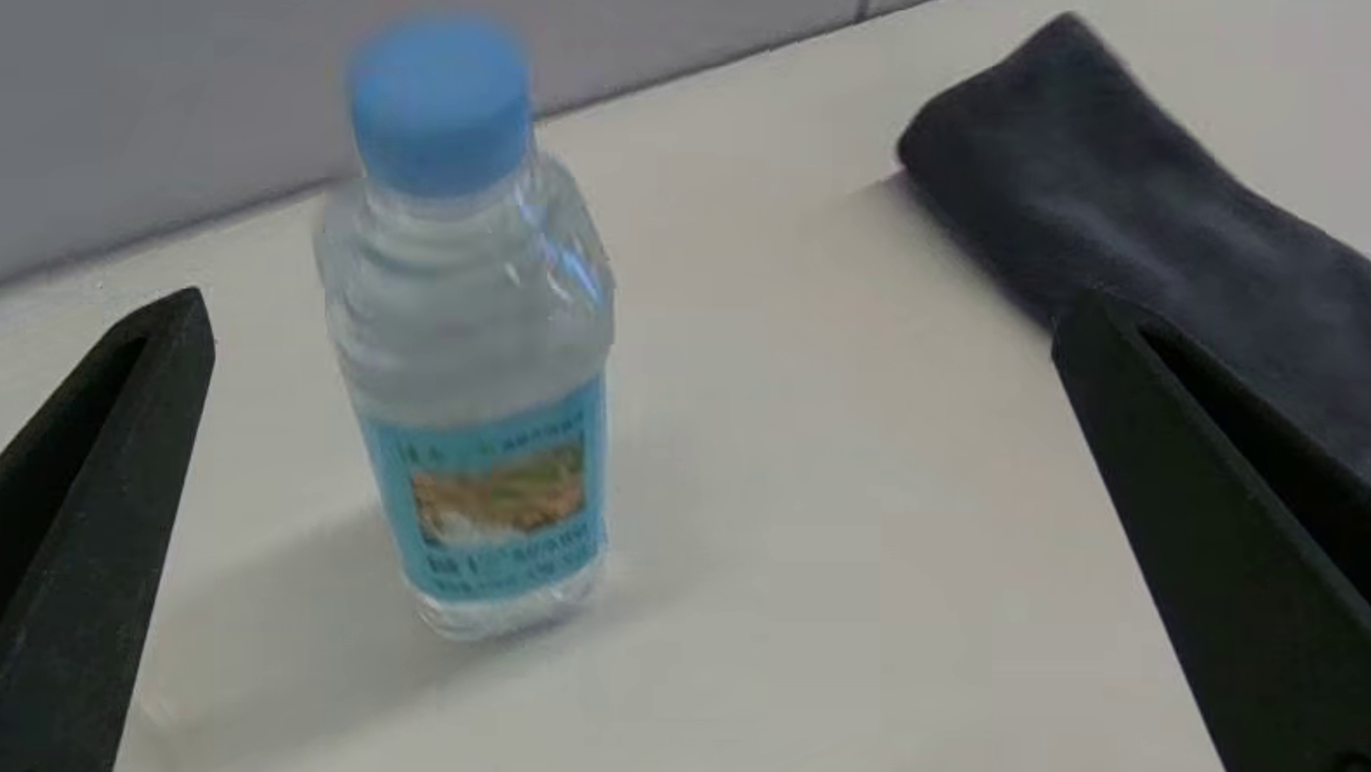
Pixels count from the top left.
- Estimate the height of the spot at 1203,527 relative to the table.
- ~8.5 in.
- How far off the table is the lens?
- ~11.8 in.
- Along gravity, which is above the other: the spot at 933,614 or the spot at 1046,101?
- The spot at 1046,101.
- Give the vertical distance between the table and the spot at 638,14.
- ~1.5 in.
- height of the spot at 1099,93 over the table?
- ~1.8 in.
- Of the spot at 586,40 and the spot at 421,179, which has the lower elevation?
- The spot at 586,40.
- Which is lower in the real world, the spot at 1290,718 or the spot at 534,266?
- The spot at 534,266.
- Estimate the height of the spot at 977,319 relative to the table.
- ~0.0 in.
